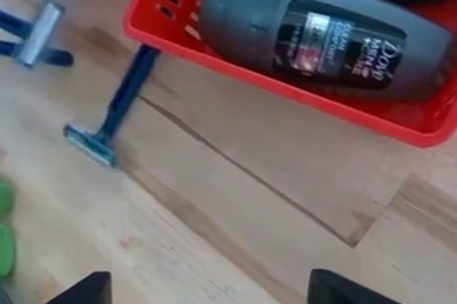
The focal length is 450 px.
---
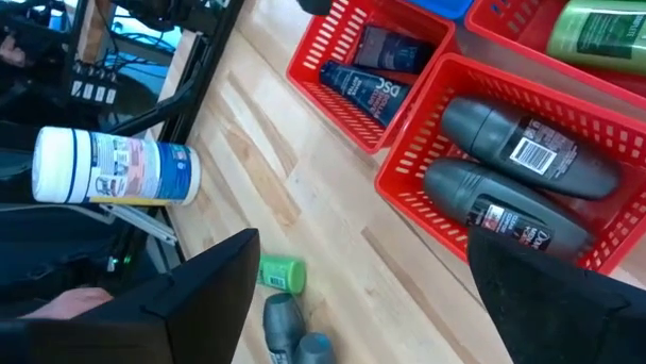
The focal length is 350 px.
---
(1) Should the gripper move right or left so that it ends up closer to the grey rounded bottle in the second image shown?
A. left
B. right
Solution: B. right
